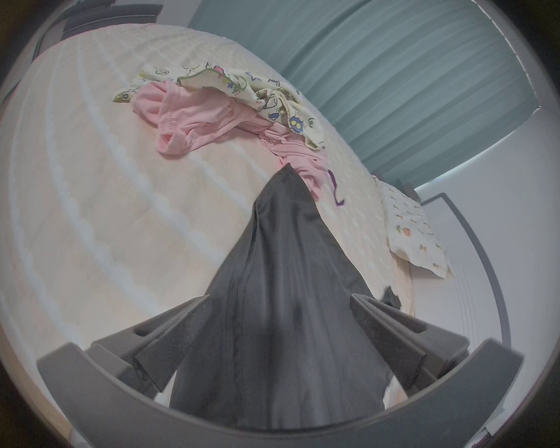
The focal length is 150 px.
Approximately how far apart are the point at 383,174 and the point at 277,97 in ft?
4.884

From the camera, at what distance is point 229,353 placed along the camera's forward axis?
0.112 metres

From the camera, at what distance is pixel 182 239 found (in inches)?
5.27

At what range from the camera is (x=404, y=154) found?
104.3 cm

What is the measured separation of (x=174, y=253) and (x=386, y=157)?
162.6 centimetres

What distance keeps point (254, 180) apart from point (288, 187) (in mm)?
56

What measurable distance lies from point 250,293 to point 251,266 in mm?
30

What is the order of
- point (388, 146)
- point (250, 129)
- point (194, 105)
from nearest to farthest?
point (194, 105), point (250, 129), point (388, 146)

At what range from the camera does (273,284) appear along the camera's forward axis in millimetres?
169

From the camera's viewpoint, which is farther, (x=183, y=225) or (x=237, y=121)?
(x=237, y=121)

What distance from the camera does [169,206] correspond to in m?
0.136

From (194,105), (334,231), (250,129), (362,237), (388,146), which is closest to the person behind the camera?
(194,105)

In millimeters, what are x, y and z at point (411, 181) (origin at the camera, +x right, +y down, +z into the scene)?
(1298, -420, 1164)

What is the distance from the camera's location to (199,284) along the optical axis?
0.421 ft

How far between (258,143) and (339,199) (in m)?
0.257

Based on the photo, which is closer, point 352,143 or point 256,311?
point 256,311

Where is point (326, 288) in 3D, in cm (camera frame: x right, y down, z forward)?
(7.4, 10.1, 21.9)

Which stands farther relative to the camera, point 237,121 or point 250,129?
point 250,129

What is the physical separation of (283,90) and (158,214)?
0.939ft

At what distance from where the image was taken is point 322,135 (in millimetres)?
294

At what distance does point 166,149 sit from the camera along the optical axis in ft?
0.467

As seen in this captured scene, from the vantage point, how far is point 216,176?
0.186 metres

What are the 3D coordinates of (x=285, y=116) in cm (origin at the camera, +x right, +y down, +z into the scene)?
(1.1, -20.0, 24.5)
